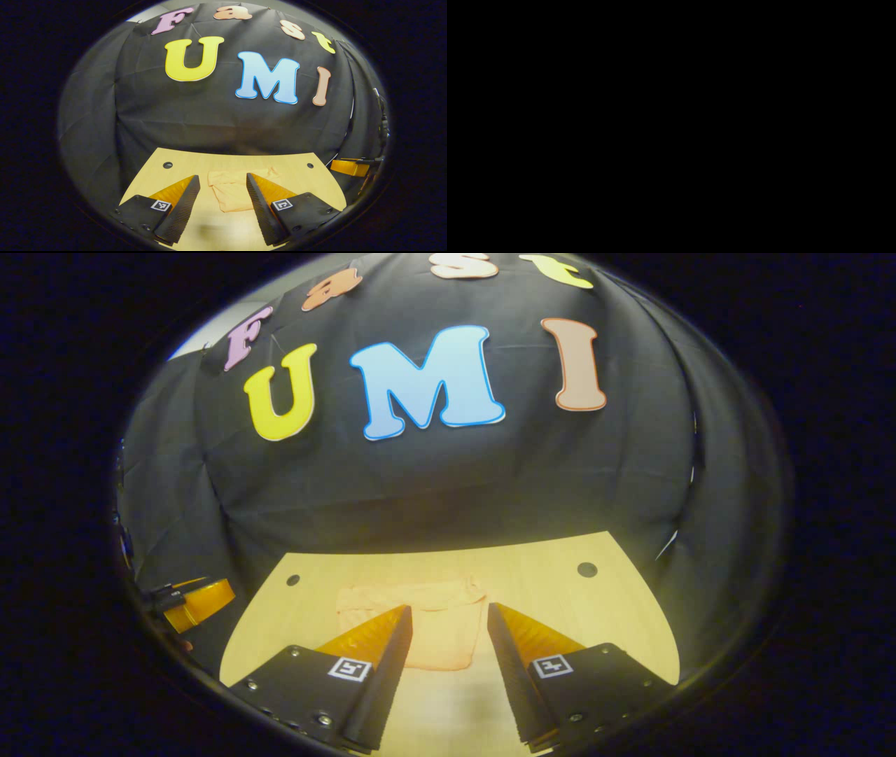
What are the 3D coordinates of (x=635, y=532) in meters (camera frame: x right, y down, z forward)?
(0.605, 0.083, 0.540)

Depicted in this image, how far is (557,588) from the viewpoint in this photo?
0.44m

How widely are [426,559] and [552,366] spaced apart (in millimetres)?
680

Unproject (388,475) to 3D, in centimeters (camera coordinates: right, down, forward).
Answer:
(-15.4, -10.2, 55.3)

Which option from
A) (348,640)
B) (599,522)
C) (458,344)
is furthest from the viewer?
(599,522)

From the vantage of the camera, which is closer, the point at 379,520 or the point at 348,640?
the point at 348,640

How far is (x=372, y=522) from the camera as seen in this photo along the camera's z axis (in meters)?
0.62

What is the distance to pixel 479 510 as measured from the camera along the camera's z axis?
0.58m

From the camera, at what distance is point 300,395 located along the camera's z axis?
434 millimetres

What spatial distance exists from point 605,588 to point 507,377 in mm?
598

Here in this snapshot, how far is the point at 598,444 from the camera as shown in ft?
1.51

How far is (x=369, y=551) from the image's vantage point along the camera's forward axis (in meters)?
0.68

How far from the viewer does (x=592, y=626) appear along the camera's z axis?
32.0 centimetres

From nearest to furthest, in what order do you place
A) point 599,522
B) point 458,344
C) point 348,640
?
point 348,640 < point 458,344 < point 599,522

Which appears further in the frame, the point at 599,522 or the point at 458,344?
the point at 599,522

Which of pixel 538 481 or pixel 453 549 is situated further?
pixel 453 549

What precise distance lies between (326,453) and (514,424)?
50.1cm

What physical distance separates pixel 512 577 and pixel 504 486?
254mm

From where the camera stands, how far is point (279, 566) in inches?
25.07

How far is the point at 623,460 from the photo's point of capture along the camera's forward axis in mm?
463

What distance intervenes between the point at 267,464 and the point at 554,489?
0.89 metres

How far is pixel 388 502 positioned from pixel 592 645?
613 mm

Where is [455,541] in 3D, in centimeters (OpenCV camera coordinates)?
(1.8, 9.9, 63.2)
